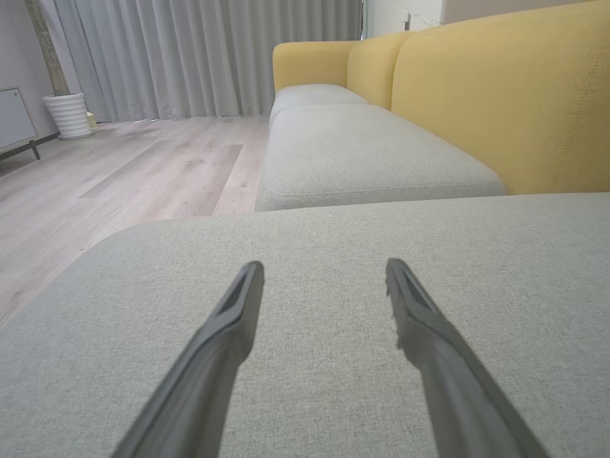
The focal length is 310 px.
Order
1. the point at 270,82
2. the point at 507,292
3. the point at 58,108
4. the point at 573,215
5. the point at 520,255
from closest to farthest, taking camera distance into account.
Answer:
the point at 507,292
the point at 520,255
the point at 573,215
the point at 58,108
the point at 270,82

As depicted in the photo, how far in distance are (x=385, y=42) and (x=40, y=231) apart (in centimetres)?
184.9

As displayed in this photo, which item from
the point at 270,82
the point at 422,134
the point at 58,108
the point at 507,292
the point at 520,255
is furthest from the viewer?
the point at 270,82

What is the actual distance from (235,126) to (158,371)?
10.298 ft

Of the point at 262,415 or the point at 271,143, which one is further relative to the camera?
the point at 271,143

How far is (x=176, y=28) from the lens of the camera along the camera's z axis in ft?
10.681

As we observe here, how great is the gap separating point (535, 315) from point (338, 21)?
379.4 cm

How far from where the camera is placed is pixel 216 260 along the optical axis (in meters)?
0.363

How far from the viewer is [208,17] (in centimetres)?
321.5

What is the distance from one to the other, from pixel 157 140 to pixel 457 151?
2.547m

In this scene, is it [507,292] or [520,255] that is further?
[520,255]

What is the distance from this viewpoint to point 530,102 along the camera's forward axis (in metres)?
0.635

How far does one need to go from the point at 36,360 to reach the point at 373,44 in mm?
2106

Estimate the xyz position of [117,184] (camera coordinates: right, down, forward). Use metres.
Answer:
(-1.030, -0.243, 1.761)

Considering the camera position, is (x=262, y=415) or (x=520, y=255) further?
(x=520, y=255)

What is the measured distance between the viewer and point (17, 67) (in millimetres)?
2549

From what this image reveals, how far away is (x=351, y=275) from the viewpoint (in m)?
0.311

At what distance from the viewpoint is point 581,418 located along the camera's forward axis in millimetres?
178

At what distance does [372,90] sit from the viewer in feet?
5.916

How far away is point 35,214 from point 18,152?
4.876 feet

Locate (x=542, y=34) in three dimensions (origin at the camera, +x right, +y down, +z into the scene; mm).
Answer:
(496, -408, 615)

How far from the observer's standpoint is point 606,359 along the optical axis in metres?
0.207

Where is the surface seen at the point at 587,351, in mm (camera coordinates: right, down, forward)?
(216, 94, 214)
